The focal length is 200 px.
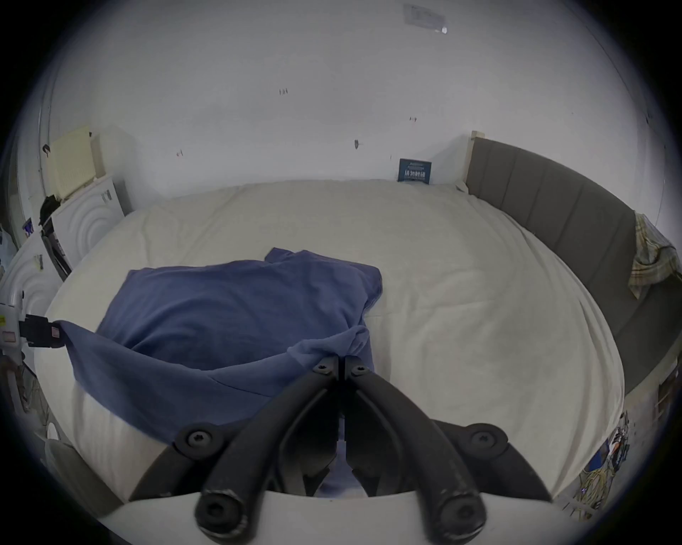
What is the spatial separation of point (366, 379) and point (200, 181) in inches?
50.12

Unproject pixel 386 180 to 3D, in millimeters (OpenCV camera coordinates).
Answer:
(233, -468, 935)

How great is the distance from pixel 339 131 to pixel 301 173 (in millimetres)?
284

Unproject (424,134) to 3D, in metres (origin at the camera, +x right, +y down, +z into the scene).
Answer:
(0.417, -0.690, 0.797)

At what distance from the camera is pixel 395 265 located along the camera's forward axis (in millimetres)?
385

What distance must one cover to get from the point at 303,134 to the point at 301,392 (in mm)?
1027

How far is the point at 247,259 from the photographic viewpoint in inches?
15.78

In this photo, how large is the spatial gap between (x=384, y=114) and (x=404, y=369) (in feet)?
3.335

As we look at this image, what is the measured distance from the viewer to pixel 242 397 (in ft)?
0.564

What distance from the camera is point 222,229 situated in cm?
50.8

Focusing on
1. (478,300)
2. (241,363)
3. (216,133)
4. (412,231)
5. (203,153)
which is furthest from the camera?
(203,153)

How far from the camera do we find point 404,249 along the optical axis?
42.6 centimetres

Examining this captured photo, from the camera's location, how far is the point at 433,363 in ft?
0.774

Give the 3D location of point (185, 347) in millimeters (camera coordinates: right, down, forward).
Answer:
(-235, 113, 232)

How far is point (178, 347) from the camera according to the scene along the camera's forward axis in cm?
23.0

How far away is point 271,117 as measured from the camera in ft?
2.399

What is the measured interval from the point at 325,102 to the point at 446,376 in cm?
105.7

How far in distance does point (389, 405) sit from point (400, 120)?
42.49 inches

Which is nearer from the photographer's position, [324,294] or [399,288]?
[324,294]

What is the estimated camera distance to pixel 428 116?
733 millimetres

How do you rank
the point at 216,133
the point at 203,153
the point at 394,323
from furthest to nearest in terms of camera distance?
the point at 203,153, the point at 216,133, the point at 394,323

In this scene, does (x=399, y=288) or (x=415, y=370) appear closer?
(x=415, y=370)

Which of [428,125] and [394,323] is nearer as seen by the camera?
[394,323]
